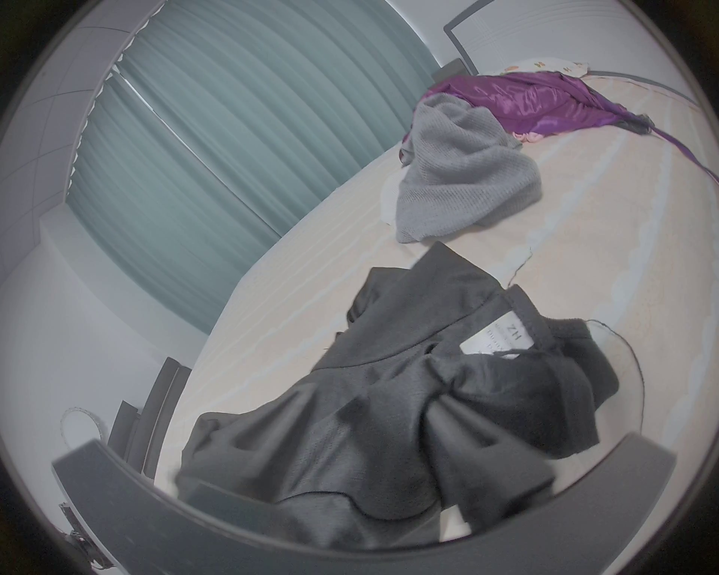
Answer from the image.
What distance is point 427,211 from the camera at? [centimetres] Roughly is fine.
around 18 cm
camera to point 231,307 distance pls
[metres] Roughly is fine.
around 0.81 m
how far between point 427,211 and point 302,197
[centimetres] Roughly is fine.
around 132 cm
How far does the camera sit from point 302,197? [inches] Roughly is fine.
around 50 in
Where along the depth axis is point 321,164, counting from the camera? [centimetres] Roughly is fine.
around 117 cm
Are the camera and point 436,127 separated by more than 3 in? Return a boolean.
true
